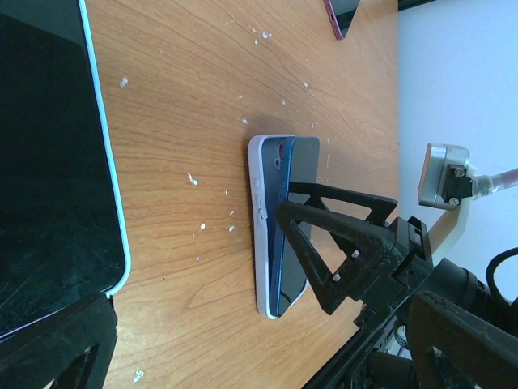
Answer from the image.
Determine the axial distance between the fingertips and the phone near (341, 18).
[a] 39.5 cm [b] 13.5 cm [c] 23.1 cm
a
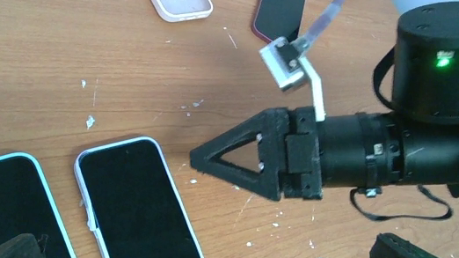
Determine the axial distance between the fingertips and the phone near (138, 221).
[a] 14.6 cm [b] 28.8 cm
a
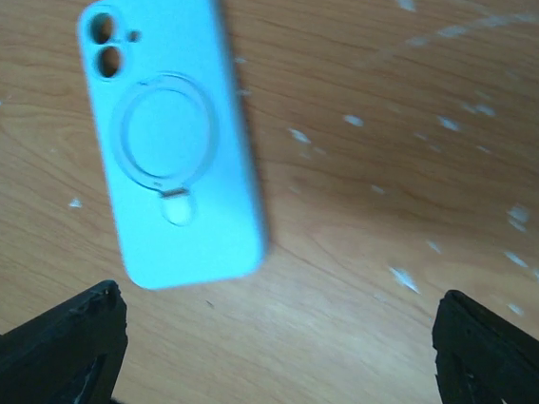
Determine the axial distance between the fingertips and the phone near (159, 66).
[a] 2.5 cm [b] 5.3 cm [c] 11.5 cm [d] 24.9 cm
c
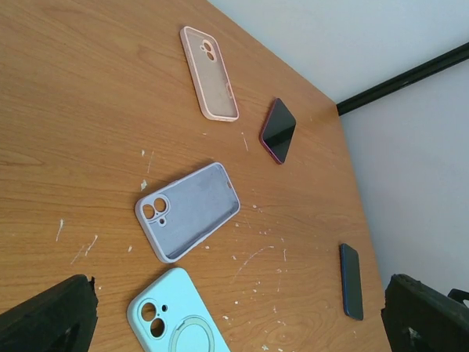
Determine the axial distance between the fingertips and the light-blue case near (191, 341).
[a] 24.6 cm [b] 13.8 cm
b
